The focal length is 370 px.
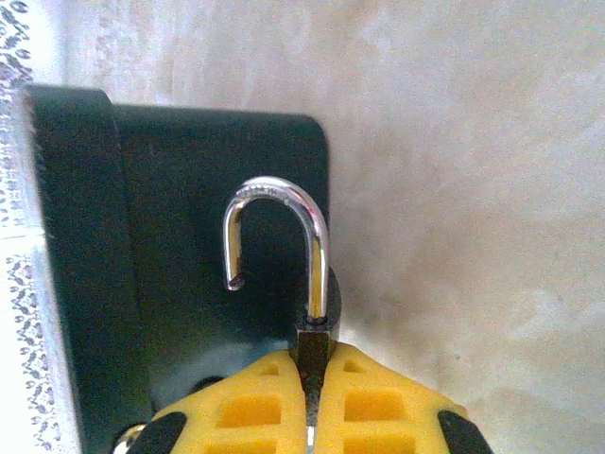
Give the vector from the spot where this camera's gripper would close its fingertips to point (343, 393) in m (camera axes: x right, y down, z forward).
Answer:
(0.007, -0.004, -0.023)

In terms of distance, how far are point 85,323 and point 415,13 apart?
9.9 cm

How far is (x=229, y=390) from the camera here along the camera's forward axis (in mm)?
71

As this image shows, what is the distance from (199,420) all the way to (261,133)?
0.07 metres

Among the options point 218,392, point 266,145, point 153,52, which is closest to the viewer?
point 218,392

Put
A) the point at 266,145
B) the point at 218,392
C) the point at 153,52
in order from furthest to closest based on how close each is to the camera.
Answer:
the point at 153,52 > the point at 266,145 > the point at 218,392

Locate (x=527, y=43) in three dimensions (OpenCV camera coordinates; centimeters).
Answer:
(4.2, -3.5, 6.9)

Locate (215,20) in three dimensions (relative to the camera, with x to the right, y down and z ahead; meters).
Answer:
(-0.037, -0.090, 0.157)

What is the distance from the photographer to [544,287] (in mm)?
72

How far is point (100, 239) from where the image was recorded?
74 millimetres

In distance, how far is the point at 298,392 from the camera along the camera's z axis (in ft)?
0.23

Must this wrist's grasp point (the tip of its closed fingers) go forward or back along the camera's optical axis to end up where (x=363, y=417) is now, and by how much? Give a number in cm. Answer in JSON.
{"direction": "back", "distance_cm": 2.1}

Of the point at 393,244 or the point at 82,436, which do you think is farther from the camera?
the point at 393,244

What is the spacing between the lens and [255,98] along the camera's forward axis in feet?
0.47

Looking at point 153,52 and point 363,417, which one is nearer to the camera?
point 363,417

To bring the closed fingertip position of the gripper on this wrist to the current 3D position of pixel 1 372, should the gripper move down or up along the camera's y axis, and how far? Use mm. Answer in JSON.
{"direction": "down", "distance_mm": 204}

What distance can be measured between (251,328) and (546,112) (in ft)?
0.27

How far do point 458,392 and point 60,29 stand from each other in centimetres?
52.9

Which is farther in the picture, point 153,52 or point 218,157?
point 153,52

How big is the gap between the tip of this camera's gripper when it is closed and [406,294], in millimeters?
33

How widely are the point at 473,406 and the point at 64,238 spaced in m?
0.10

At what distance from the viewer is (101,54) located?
0.32m

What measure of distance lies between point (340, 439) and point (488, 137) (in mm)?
64

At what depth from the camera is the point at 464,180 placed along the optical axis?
0.08m

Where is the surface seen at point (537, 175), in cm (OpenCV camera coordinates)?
(4.5, -1.1, 7.0)

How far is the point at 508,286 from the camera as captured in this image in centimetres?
7.8

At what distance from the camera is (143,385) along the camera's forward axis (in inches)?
3.33
